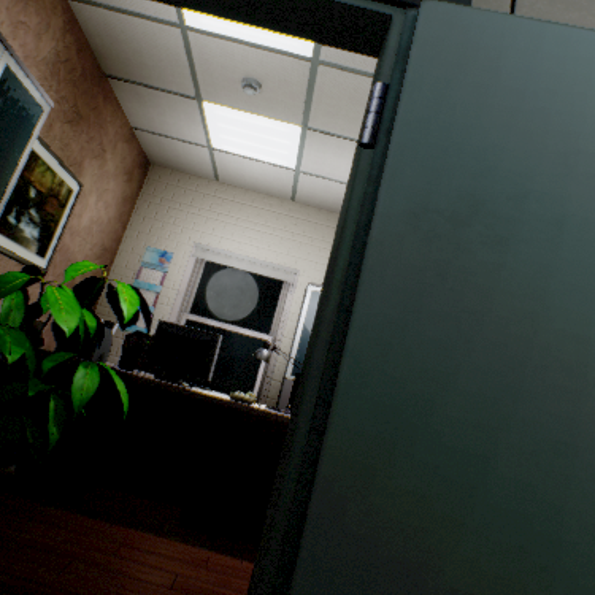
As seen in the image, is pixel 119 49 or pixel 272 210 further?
pixel 272 210

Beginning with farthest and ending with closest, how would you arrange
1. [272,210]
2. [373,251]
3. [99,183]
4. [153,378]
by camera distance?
[272,210] > [99,183] > [153,378] > [373,251]

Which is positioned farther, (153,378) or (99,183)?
(99,183)

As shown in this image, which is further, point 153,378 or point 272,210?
point 272,210

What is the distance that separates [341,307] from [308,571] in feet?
1.63

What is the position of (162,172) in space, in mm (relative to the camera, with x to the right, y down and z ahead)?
(-1749, -1649, 6390)

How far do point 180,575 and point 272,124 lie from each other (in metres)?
3.50

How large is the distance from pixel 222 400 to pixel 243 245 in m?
2.97

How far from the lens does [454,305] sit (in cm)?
107

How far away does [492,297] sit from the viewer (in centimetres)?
108

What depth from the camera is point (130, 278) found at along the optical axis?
616 cm

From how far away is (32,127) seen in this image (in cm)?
269

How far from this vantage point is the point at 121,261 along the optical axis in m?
6.18

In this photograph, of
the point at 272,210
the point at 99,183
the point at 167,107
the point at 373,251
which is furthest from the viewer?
the point at 272,210

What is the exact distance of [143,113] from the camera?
500cm

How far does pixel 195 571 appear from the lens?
3.02 m

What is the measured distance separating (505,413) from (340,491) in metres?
0.35

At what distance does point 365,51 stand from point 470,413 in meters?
1.09

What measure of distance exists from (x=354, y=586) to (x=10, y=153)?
8.49 feet

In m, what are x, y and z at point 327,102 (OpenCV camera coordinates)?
(0.25, -1.61, 3.97)

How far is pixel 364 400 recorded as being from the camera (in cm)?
104

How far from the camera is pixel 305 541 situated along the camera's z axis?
1.00 m

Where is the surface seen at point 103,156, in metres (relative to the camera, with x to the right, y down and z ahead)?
(-1.95, -1.44, 4.95)
